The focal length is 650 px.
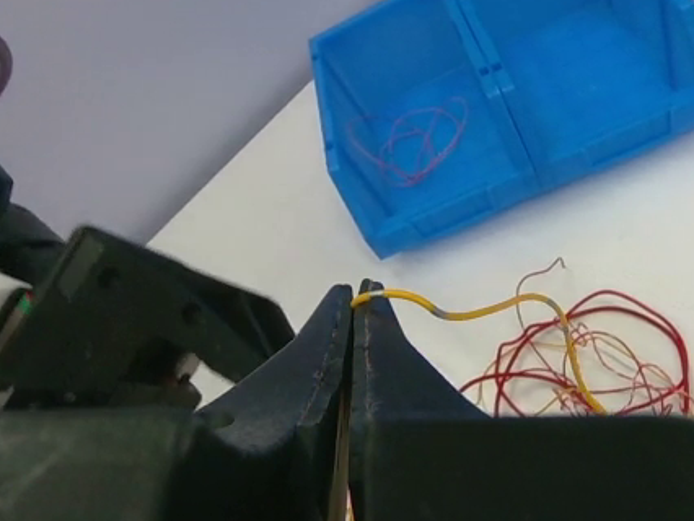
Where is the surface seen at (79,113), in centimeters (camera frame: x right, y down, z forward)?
(-28.5, -15.8, 69.0)

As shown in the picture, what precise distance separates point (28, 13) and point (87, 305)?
1.693ft

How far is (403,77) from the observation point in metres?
0.68

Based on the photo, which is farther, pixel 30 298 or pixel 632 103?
pixel 632 103

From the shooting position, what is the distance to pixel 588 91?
0.58 metres

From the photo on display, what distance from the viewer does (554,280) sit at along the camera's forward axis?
500 mm

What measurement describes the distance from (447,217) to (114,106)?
0.40 metres

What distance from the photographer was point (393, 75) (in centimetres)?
67.9

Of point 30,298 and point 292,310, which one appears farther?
point 292,310

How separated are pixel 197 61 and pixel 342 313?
0.68m

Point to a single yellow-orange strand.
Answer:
[452,315]

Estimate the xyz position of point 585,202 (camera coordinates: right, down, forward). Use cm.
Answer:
(19.9, -4.8, 52.3)

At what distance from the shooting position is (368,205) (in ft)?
1.81

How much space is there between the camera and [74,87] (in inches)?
26.54

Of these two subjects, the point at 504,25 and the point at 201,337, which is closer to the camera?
the point at 201,337

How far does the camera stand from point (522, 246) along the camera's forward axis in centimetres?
53.0

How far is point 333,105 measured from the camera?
58.4 cm

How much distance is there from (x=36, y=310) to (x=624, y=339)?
14.95 inches
